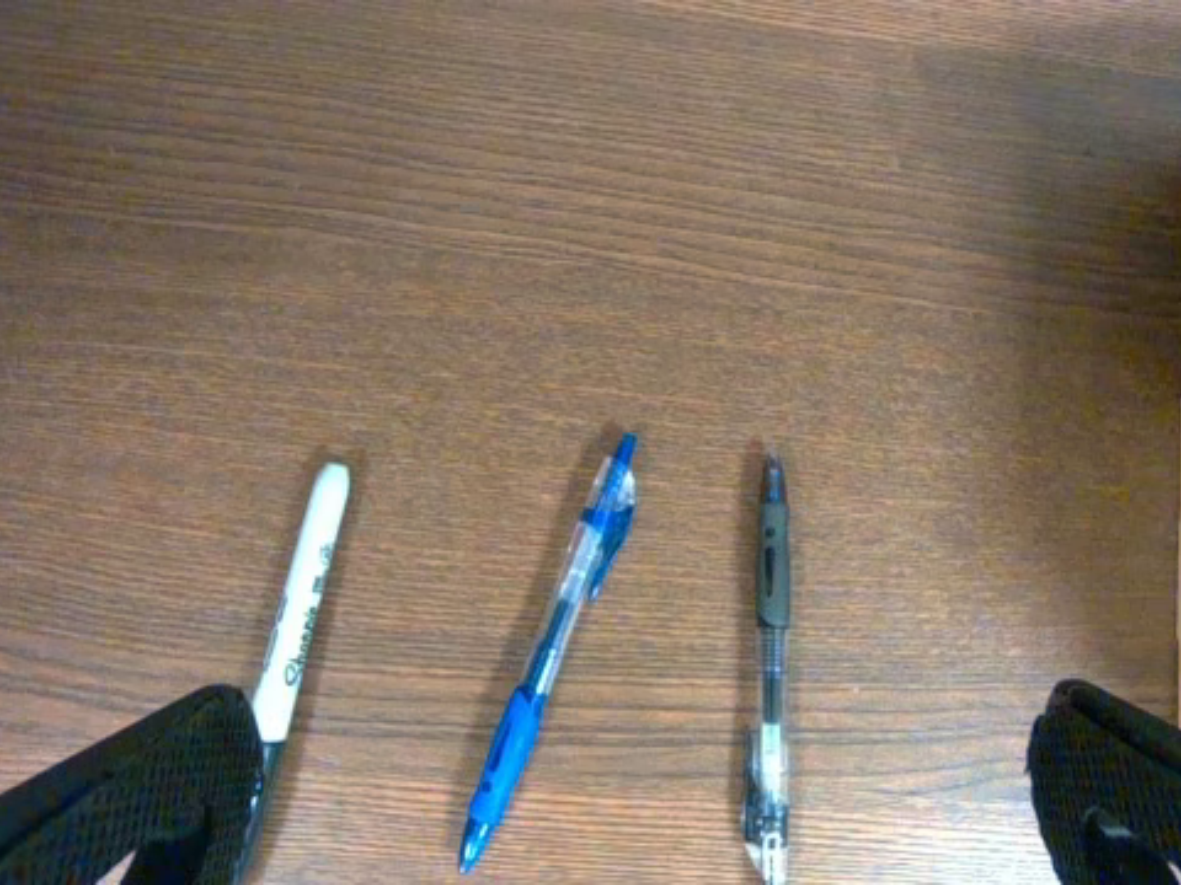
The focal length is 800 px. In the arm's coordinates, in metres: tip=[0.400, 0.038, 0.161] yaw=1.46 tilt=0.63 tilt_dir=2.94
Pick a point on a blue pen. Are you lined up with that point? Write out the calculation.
Blue pen: pixel (552, 652)
Where the gripper would land if lowered straight down: (619, 634)
Error right in the picture: about -0.021 m
Error up in the picture: about -0.005 m
Picture right, in the arm's axes = (cos(yaw), sin(yaw)) = (cos(1.46), sin(1.46)) = (0.111, 0.994)
Picture up, in the arm's axes = (-sin(yaw), cos(yaw)) = (-0.994, 0.111)
Move = error right * picture right + error up * picture up = -0.021 * (0.111, 0.994) + (-0.005) * (-0.994, 0.111) = (0.003, -0.021) m
Target = tip + move = (0.400, 0.038) + (0.003, -0.021) = (0.403, 0.017) m
Distance to move = sqrt(0.003^2 + (-0.021)^2) = 0.021 m
Lined up (within 0.02 m)? 0.021 >= 0.02, so no
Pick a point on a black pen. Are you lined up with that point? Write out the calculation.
Black pen: pixel (771, 660)
Where the gripper would land if lowered straight down: (619, 634)
Error right in the picture: about 0.050 m
Error up in the picture: about -0.008 m
Picture right, in the arm's axes = (cos(yaw), sin(yaw)) = (cos(1.46), sin(1.46)) = (0.111, 0.994)
Picture up, in the arm's axes = (-sin(yaw), cos(yaw)) = (-0.994, 0.111)
Move = error right * picture right + error up * picture up = 0.050 * (0.111, 0.994) + (-0.008) * (-0.994, 0.111) = (0.014, 0.049) m
Target = tip + move = (0.400, 0.038) + (0.014, 0.049) = (0.414, 0.087) m
Distance to move = sqrt(0.014^2 + 0.049^2) = 0.051 m
Lined up (within 0.02 m)? 0.051 >= 0.02, so no
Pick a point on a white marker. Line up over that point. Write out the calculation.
White marker: pixel (303, 598)
Where the gripper would land if lowered straight down: (619, 634)
Error right in the picture: about -0.098 m
Error up in the picture: about 0.010 m
Picture right, in the arm's axes = (cos(yaw), sin(yaw)) = (cos(1.46), sin(1.46)) = (0.111, 0.994)
Picture up, in the arm's axes = (-sin(yaw), cos(yaw)) = (-0.994, 0.111)
Move = error right * picture right + error up * picture up = -0.098 * (0.111, 0.994) + 0.010 * (-0.994, 0.111) = (-0.021, -0.096) m
Target = tip + move = (0.400, 0.038) + (-0.021, -0.096) = (0.379, -0.058) m
Distance to move = sqrt((-0.021)^2 + (-0.096)^2) = 0.098 m
Already lined up (within 0.02 m)? 0.098 >= 0.02, so no
